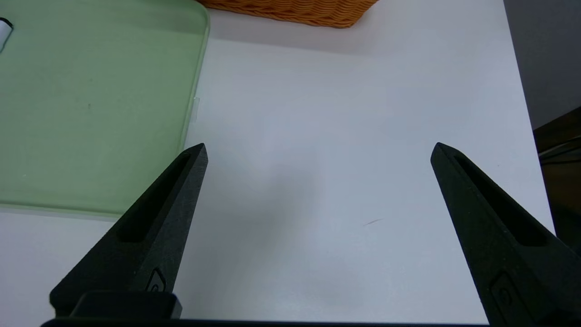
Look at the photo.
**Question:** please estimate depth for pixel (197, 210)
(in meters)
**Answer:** 0.285 metres

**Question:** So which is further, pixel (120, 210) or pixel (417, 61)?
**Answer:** pixel (417, 61)

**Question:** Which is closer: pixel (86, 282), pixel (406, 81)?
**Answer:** pixel (86, 282)

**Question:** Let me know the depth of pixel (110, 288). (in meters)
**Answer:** 0.061 metres

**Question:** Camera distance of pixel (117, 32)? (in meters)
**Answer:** 0.343 metres

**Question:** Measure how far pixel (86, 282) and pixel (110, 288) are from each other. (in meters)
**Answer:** 0.006 metres

